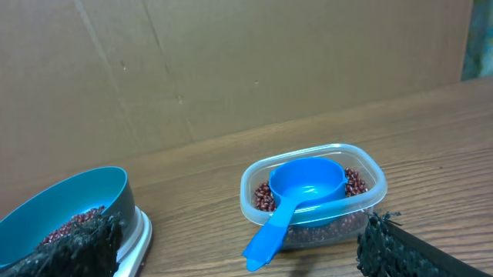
<question>how far to the blue scoop at pixel x=306, y=181 from the fingertips
[m]</question>
<answer>About 0.255 metres.</answer>
